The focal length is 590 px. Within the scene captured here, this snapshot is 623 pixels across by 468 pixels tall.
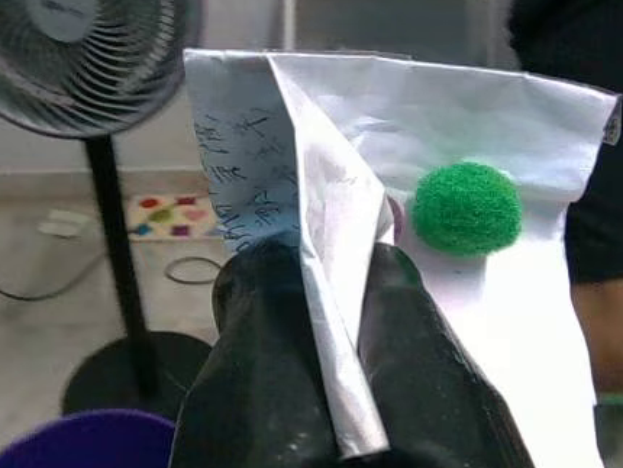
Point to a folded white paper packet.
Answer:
(468,320)

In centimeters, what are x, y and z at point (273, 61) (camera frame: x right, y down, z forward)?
(-0.5, -2.4, 8.1)

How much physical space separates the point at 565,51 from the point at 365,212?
63.4 cm

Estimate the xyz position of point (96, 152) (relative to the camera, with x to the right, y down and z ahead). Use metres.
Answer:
(-0.272, -0.102, 0.729)

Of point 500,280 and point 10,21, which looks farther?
point 10,21

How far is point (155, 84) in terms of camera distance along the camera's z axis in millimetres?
596

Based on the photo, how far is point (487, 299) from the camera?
0.397 feet

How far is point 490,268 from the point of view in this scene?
0.122 m

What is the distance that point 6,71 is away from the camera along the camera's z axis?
1.857ft

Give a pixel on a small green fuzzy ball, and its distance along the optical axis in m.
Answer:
(468, 207), 0.109 m

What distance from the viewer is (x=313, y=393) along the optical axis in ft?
0.195

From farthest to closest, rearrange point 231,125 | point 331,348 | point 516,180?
point 516,180
point 231,125
point 331,348

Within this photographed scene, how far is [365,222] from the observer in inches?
3.55

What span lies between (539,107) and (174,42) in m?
0.536

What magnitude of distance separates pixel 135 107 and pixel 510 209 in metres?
0.550

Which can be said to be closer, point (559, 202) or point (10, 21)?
point (559, 202)

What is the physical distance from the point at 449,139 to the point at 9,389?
1.054m

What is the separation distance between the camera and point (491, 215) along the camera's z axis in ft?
0.357

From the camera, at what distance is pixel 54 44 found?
0.564 meters
